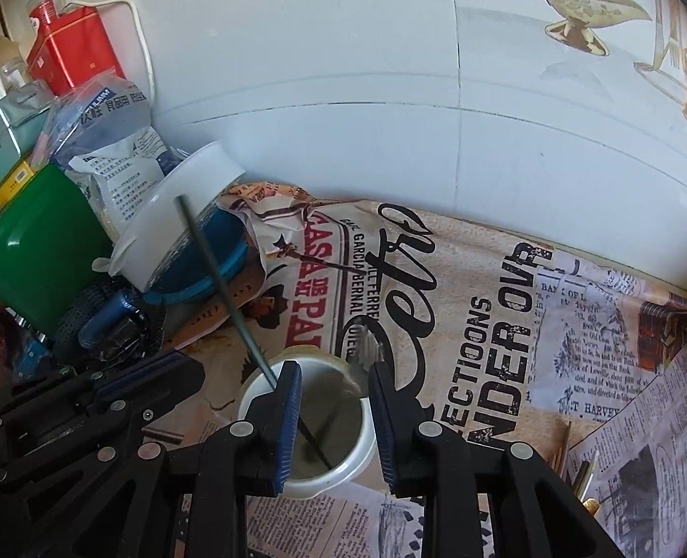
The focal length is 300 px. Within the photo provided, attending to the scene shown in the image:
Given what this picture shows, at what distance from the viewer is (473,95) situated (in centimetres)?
20.4

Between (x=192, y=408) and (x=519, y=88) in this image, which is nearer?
(x=519, y=88)

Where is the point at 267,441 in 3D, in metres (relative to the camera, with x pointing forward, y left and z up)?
(0.071, 0.020, -0.043)

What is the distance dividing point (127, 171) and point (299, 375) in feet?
0.91

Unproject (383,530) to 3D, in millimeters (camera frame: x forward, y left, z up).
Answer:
(180, -35, -199)

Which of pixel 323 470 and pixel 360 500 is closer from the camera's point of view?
pixel 323 470

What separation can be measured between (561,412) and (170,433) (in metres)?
0.39

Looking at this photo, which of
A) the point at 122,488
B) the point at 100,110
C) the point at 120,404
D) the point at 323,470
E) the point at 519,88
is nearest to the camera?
the point at 122,488

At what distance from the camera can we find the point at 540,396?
0.733ft

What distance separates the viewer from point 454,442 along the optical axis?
69mm

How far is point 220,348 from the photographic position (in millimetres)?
312

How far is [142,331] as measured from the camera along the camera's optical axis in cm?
27.9

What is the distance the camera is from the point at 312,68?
0.24 metres

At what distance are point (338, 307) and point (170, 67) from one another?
0.36 meters

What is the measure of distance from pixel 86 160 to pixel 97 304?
0.21 metres

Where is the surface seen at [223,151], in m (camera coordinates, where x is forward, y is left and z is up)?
(0.289, 0.126, 0.138)

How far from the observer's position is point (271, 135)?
1.042ft

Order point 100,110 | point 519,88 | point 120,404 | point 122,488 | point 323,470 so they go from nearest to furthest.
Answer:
point 122,488
point 120,404
point 323,470
point 519,88
point 100,110

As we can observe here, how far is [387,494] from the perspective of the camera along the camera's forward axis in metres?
0.20

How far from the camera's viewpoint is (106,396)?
0.09m

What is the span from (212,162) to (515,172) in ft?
0.94

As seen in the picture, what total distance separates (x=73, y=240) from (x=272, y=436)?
0.38m

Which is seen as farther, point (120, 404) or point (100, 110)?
point (100, 110)
